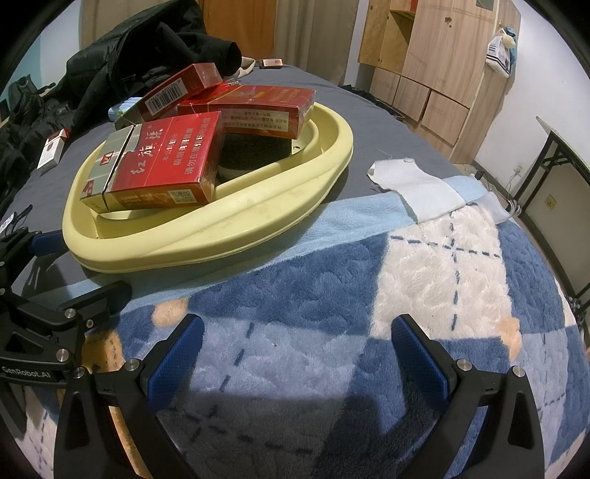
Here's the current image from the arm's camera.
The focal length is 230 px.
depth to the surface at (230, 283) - 12cm
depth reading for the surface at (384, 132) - 24cm
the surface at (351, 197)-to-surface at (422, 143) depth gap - 8cm
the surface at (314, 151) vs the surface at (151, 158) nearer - the surface at (151, 158)
